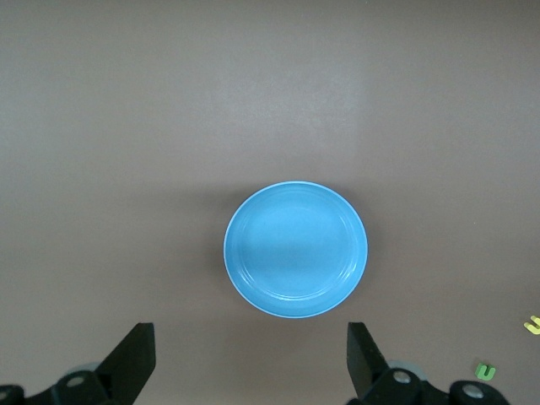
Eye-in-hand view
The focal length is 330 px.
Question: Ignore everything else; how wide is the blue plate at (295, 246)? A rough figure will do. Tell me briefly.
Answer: Measured across, the blue plate at (295, 246) comes to 20 cm.

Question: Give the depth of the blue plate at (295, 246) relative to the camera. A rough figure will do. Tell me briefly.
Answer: Looking through the camera, the blue plate at (295, 246) is about 47 cm away.

